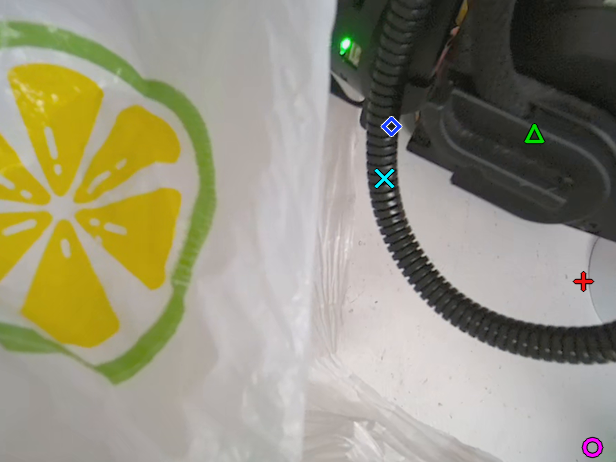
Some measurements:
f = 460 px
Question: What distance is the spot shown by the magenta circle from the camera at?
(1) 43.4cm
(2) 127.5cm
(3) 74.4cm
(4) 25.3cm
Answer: 1

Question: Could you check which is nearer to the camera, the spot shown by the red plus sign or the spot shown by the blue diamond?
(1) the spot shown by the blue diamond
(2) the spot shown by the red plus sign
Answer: 1

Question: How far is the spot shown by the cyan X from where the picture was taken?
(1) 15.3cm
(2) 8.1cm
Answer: 1

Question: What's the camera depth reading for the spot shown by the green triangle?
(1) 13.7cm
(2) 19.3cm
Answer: 1

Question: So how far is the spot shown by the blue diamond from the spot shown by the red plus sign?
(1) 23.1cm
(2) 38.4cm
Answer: 2

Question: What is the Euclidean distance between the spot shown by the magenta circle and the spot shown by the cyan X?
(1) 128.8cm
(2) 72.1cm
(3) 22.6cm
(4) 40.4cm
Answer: 4

